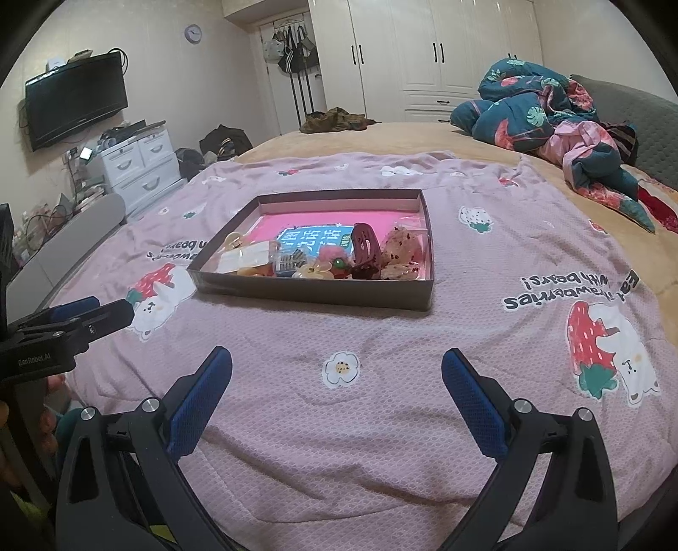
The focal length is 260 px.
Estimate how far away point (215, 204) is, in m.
0.55
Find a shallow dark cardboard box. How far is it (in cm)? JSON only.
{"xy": [313, 292], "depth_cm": 27.3}
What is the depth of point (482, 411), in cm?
6.8
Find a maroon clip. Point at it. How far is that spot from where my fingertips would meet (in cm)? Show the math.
Where the fingertips would meet: at (339, 350), depth ≈ 12.9 cm
Maroon clip: at (366, 246), depth ≈ 31.3 cm
Forward = object depth - fingertip depth = 31.3 - 12.9 = 18.4 cm
Right of the fingertips ≈ 3.5 cm
Down from the fingertips ≈ -7.6 cm
Total distance = √(forward² + right² + down²) = √(18.4² + 3.5² + (-7.6)²) = 20.2 cm
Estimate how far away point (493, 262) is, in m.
0.28
